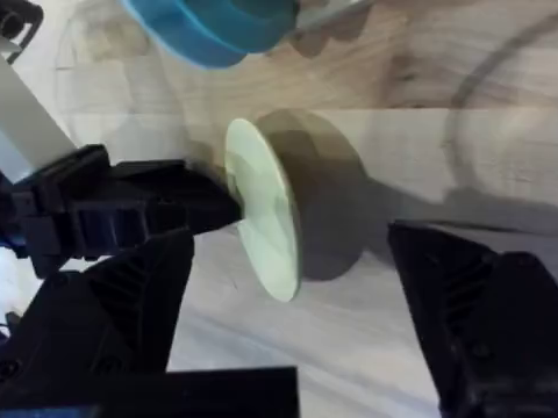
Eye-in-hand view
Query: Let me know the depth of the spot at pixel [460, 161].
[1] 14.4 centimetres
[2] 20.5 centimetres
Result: 2
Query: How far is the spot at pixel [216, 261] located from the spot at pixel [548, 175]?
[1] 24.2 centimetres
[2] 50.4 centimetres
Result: 1
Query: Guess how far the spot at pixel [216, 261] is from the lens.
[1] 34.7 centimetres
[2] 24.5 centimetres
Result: 1
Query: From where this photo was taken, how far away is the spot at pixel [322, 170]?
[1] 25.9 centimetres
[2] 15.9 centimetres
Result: 1
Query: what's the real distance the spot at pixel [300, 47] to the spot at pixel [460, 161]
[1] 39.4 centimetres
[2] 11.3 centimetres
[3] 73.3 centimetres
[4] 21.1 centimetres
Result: 2
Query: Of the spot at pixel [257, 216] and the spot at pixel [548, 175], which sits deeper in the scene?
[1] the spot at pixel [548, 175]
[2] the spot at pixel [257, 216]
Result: 2
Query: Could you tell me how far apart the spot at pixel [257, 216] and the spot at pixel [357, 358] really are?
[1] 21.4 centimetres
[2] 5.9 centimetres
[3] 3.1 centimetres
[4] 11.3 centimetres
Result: 4
